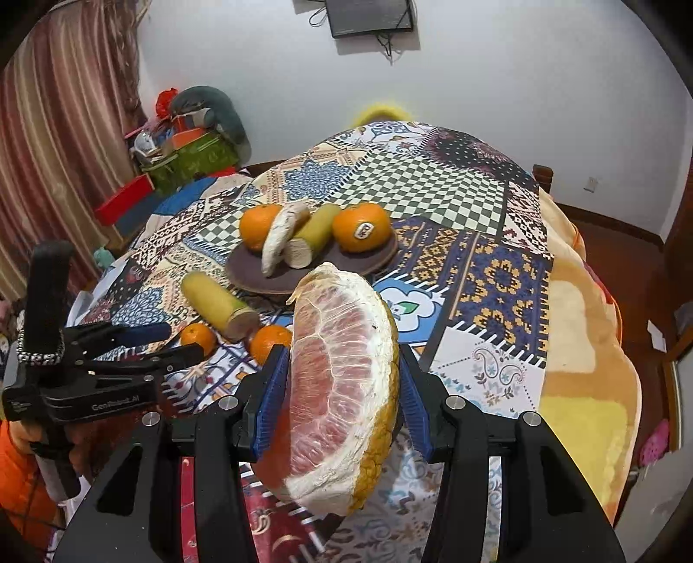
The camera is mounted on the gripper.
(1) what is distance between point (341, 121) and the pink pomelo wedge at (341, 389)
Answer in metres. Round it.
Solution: 1.50
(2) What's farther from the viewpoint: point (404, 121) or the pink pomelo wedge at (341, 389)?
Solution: point (404, 121)
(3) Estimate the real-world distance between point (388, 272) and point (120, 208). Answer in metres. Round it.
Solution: 1.14
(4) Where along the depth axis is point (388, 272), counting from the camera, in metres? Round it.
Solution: 0.25
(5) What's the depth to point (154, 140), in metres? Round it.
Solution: 1.30
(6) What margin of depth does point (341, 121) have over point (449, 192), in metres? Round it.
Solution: 0.91
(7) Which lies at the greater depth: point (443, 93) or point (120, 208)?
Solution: point (443, 93)
